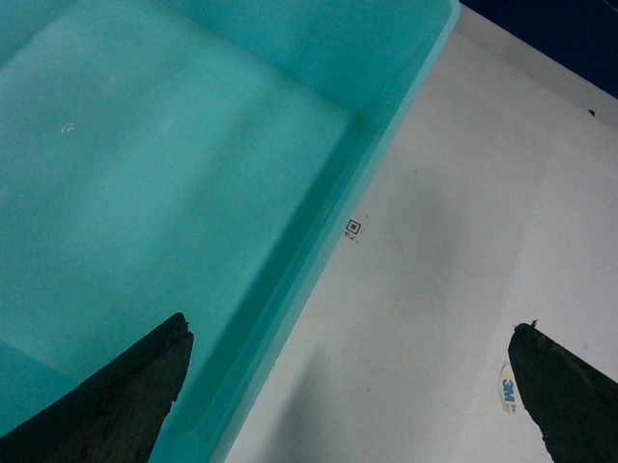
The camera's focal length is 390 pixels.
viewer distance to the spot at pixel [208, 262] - 8.7 in.
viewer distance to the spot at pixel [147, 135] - 9.3 in.
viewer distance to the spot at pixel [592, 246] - 11.2 in.
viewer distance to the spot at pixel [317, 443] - 7.9 in.
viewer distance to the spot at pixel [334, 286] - 9.0 in.
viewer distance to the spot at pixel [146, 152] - 9.1 in.
